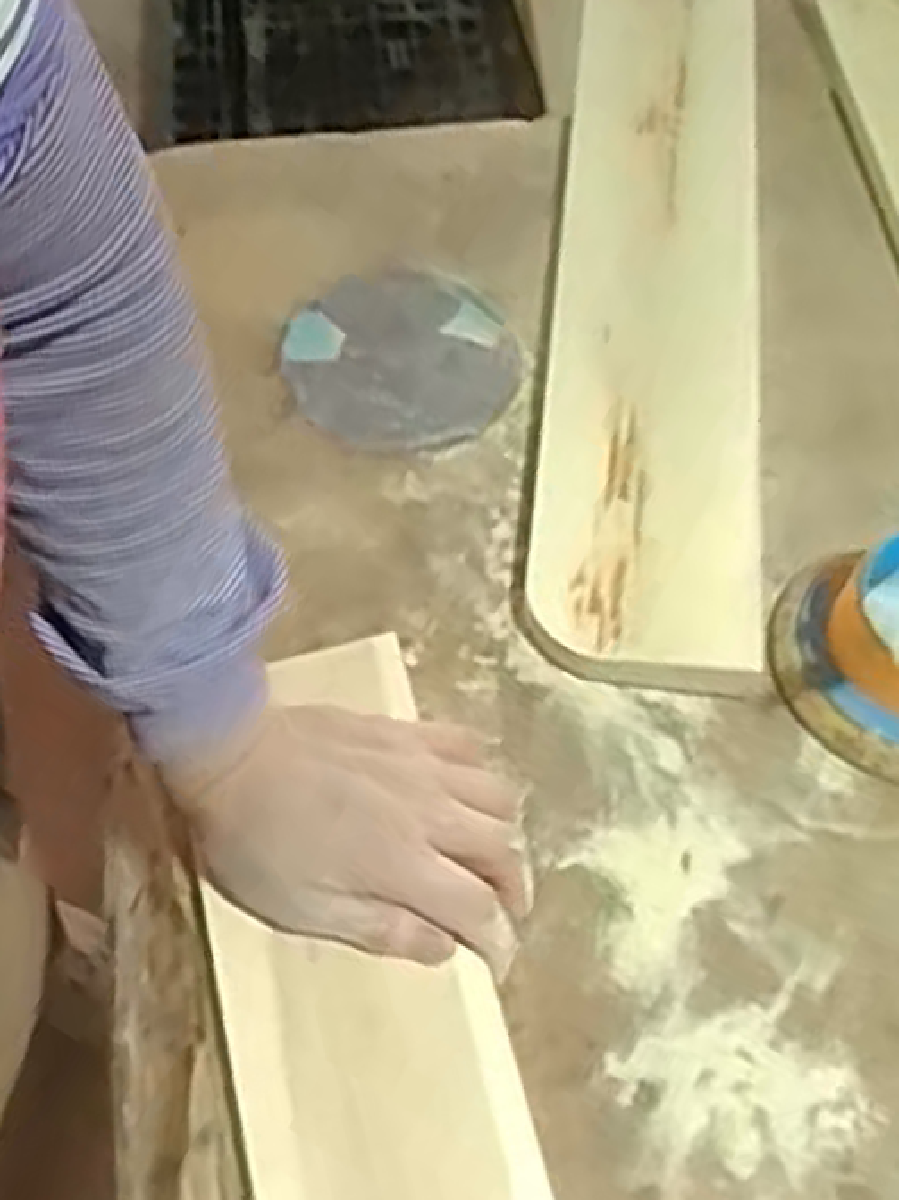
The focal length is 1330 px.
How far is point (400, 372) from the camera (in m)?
0.651
